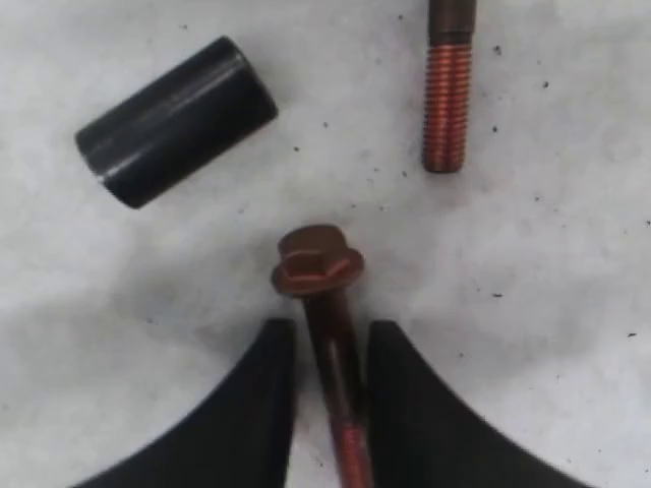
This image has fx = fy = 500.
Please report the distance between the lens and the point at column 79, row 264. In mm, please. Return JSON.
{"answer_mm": 107}
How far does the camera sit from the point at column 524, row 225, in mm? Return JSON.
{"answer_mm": 127}
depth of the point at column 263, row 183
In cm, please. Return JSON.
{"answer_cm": 11.1}
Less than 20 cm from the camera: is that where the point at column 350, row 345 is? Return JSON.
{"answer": true}
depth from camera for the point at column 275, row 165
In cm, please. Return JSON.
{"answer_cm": 11.1}
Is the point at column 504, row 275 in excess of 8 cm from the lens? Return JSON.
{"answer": true}
